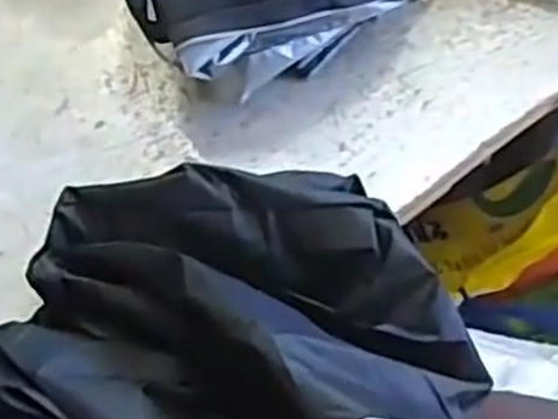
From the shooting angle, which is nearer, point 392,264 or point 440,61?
point 392,264

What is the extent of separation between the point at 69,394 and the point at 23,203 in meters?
0.194

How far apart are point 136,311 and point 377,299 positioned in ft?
0.401

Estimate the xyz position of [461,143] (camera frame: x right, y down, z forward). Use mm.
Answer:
(119, -42, 567)

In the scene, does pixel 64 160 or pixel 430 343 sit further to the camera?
pixel 64 160

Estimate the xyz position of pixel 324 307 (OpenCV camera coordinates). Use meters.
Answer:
(0.023, 0.049, 0.437)

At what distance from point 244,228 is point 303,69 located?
6.74 inches

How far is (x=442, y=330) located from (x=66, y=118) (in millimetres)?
301

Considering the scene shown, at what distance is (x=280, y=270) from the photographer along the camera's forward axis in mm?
458

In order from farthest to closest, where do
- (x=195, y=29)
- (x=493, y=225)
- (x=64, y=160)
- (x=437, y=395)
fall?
(x=493, y=225) → (x=64, y=160) → (x=195, y=29) → (x=437, y=395)

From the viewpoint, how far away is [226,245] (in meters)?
0.462

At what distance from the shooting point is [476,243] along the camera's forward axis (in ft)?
2.524

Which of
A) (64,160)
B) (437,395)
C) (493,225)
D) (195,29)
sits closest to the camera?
(437,395)

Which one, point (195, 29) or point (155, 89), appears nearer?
point (195, 29)

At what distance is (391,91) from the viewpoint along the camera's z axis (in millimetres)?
588

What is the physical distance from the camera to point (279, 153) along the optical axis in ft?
1.886

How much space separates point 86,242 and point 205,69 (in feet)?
0.426

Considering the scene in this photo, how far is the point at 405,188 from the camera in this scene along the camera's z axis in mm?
557

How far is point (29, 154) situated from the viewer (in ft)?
1.929

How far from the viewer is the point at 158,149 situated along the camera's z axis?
0.580m

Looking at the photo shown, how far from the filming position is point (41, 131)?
1.952 ft

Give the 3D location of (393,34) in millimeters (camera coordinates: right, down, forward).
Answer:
(79, -119, 606)

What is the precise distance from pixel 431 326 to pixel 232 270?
10.9 cm
